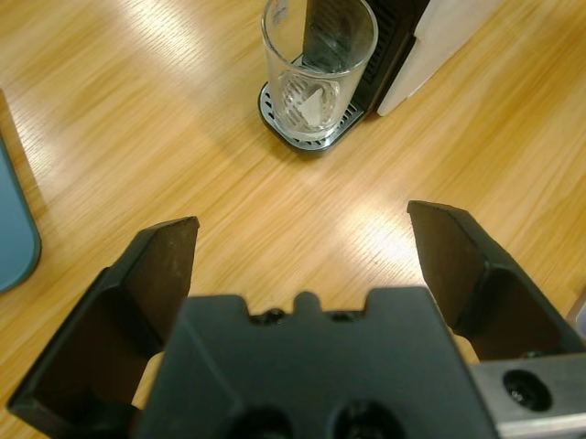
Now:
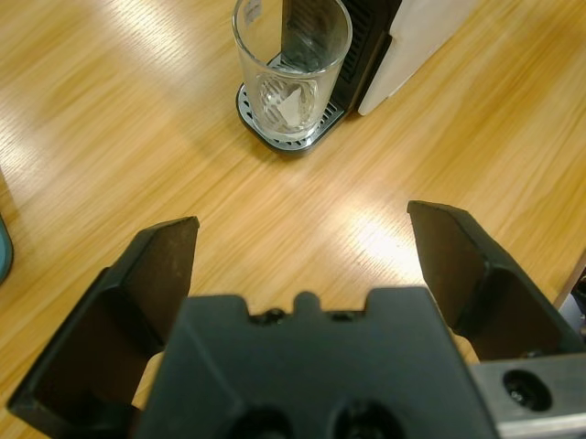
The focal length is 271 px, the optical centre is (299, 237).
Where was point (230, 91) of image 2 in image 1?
[252, 91]
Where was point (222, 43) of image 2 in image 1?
[245, 45]
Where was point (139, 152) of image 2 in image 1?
[163, 151]
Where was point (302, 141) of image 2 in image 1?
[322, 141]
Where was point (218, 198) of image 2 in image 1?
[238, 197]
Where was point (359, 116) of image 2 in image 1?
[378, 117]
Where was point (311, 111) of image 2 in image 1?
[332, 111]
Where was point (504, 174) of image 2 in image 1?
[524, 175]
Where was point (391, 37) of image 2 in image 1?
[415, 39]
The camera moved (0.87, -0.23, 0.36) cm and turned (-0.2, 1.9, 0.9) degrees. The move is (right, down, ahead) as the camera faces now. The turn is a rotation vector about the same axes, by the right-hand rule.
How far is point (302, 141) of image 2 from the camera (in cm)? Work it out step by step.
Same point in image 1: (322, 141)
Lens distortion: small
Corrected for the turn = (322, 141) rotated by (0.2, -1.9, -0.9) degrees = (311, 140)
Parallax in x = 311 - 302 = 9 px, too small to triangulate
Depth by eye ≈ 24.2 cm
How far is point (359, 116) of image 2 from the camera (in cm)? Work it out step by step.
Same point in image 1: (378, 117)
Lens distortion: small
Corrected for the turn = (378, 117) rotated by (0.2, -1.9, -0.9) degrees = (367, 116)
Parallax in x = 367 - 359 = 8 px, too small to triangulate
Depth by eye ≈ 28.1 cm
